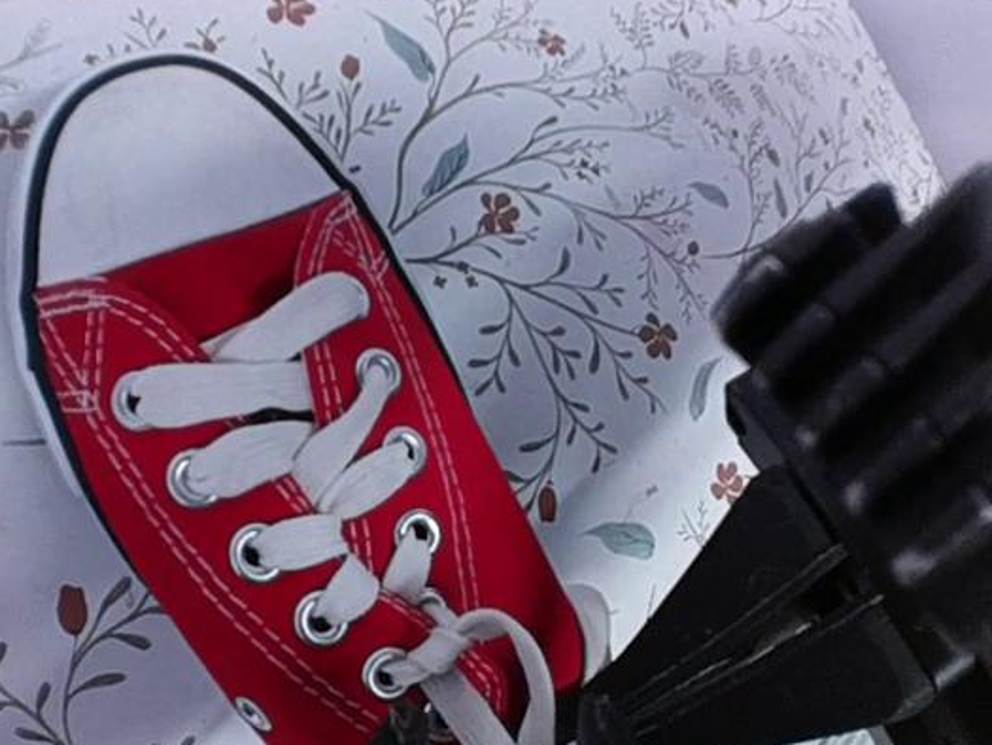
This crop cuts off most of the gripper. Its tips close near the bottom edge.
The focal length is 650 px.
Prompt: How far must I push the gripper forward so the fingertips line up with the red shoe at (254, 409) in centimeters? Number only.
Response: 3.2

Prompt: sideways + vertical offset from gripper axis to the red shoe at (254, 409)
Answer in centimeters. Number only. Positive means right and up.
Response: (-4.3, 4.0)

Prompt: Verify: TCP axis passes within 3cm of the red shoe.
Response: no

